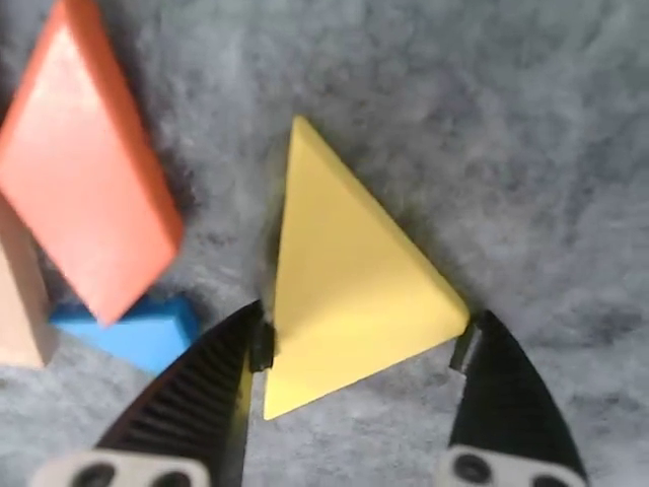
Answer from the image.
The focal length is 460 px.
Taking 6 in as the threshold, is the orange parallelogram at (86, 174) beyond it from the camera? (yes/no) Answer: no
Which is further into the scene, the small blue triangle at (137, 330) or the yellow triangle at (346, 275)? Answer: the small blue triangle
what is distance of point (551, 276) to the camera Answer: 4.3 in
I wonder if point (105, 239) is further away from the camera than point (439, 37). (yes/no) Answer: yes
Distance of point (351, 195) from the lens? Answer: 3.5 in
